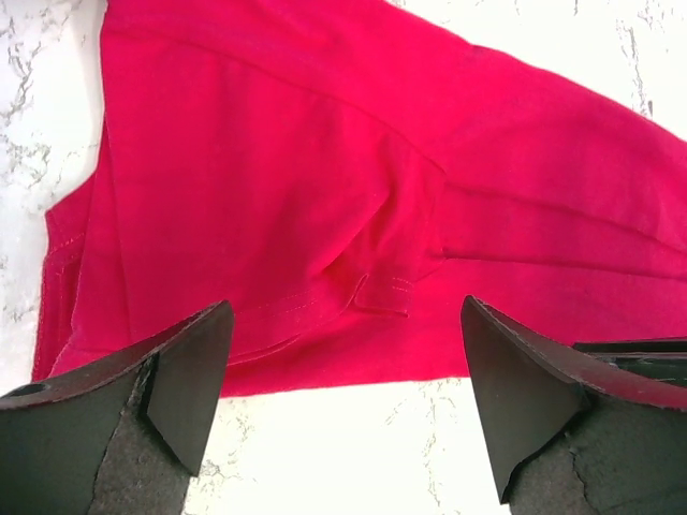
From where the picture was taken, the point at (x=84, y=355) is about 17.7cm away.
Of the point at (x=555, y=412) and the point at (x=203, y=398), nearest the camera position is the point at (x=555, y=412).
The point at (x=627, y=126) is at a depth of 35.7cm.
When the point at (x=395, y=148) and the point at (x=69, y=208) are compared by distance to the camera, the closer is the point at (x=69, y=208).
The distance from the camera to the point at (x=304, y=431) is 25.5cm.
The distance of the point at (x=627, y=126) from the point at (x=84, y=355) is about 42.5cm.
